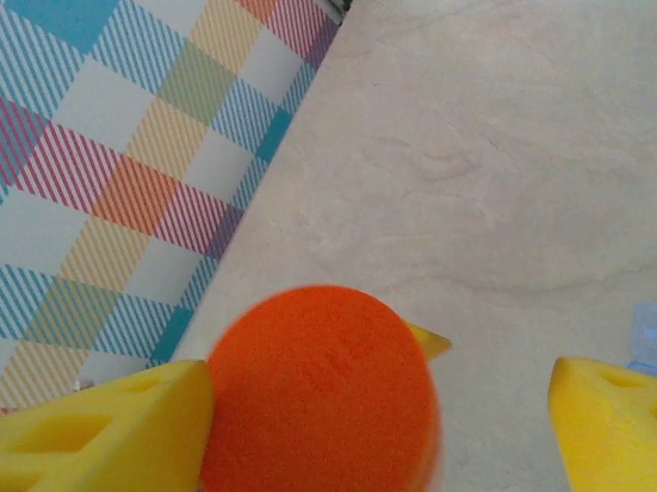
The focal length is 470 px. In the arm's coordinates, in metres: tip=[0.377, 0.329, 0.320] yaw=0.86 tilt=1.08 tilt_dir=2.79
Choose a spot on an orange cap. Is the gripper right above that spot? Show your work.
Orange cap: at (323, 390)
Spot straight below the gripper: (377, 384)
Gap right in the image ≈ -0.009 m
Gap up in the image ≈ -0.001 m
Image right, in the arm's axes = (cos(yaw), sin(yaw)) = (cos(0.86), sin(0.86)) = (0.652, 0.758)
Image up, in the arm's axes = (-sin(yaw), cos(yaw)) = (-0.758, 0.652)
Move = gap right × image right + gap up × image up = -0.009 × (0.652, 0.758) + (-0.001) × (-0.758, 0.652) = (-0.005, -0.007) m
New position = tip + move = (0.377, 0.329) + (-0.005, -0.007) = (0.372, 0.322) m
Distance to move = √((-0.005)² + (-0.007)²) = 0.009 m
Lined up (within 0.02 m)? 0.009 < 0.02, so yes
